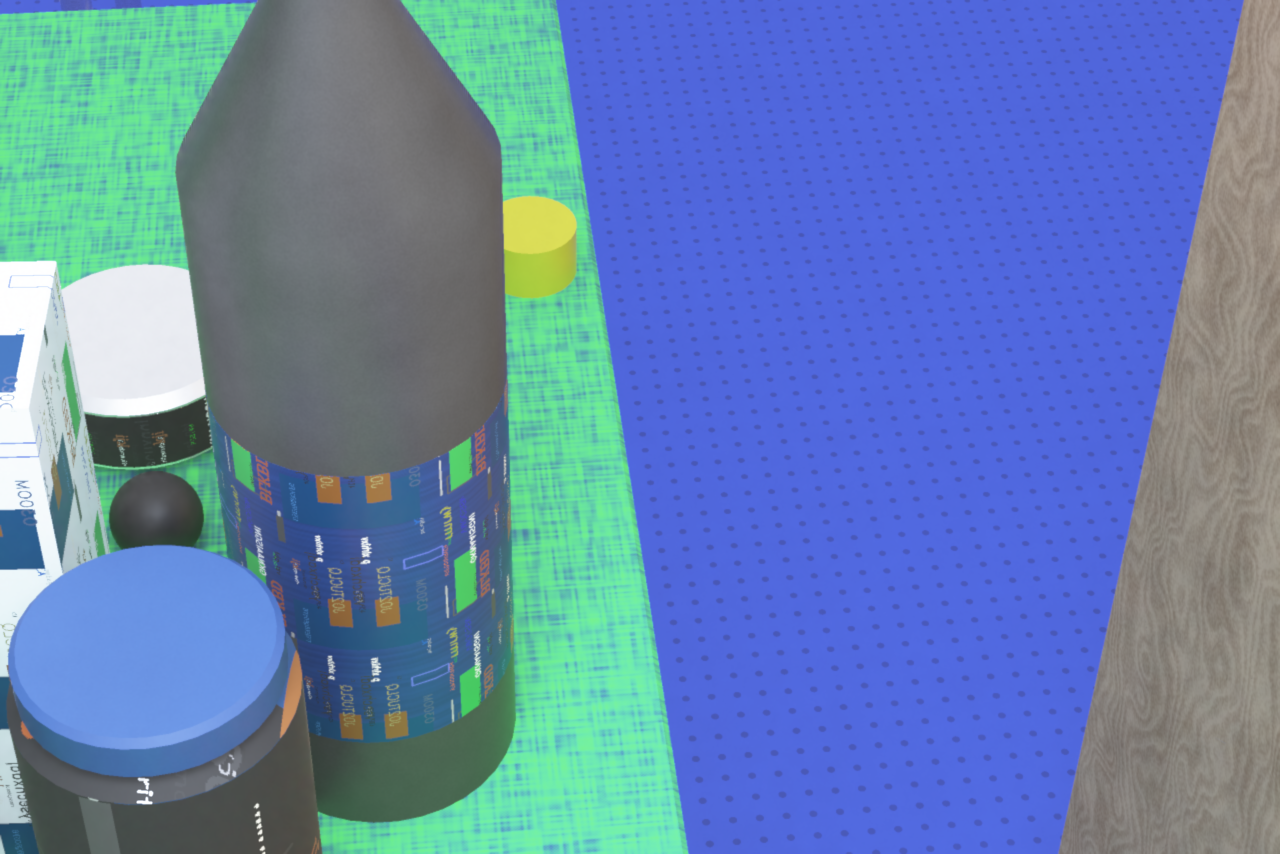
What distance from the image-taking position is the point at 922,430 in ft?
7.587

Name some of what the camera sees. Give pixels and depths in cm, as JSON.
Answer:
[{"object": "ball", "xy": [156, 512], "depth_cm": 85.3}]

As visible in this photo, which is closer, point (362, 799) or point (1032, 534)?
point (362, 799)

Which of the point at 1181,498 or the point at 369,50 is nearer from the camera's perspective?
the point at 369,50

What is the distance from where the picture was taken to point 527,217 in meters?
0.988

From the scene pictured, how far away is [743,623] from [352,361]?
1491 mm

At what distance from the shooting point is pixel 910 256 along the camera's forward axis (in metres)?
2.503

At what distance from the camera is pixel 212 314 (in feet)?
2.191

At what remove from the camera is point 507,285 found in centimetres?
98.5

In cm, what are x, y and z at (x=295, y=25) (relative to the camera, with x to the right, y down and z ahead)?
(-8.7, -10.1, 62.0)

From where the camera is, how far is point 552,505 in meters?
0.900

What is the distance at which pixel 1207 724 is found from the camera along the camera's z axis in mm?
1342

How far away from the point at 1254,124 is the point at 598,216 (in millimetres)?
1377

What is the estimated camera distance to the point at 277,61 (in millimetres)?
624

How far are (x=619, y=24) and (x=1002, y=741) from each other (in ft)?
3.600

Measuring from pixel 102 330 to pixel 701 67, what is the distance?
188.3 centimetres

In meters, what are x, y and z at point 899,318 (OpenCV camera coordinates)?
(0.256, -0.107, 2.431)

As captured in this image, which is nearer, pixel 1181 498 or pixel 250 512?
pixel 250 512
